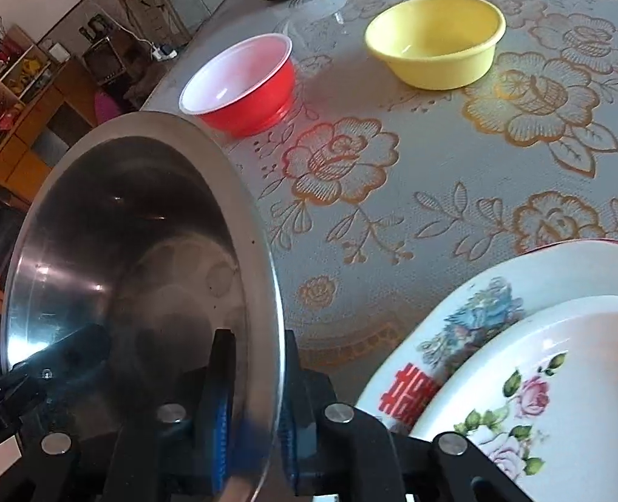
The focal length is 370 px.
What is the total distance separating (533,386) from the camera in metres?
0.122

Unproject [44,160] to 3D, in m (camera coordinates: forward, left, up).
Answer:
(2.334, 2.058, 0.717)

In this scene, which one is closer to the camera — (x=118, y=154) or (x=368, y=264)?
(x=118, y=154)

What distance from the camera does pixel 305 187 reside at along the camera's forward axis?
0.257 metres

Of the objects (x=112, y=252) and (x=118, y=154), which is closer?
(x=118, y=154)

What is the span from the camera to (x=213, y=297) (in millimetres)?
148

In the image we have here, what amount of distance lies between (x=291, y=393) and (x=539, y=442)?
108mm

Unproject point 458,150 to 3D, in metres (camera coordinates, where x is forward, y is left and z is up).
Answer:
(0.219, -0.097, 0.062)

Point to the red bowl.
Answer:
[241, 84]

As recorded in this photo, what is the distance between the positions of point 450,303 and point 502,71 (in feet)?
0.696

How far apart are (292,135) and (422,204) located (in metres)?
0.133

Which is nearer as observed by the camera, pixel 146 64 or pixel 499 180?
pixel 499 180

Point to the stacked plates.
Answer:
[563, 363]

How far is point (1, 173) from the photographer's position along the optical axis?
178.7 centimetres

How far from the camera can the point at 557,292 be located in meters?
0.121

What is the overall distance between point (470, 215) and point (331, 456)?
16.2 cm

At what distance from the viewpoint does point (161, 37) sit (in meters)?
1.904

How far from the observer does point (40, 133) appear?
87.89 inches

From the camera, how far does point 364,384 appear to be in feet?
0.561
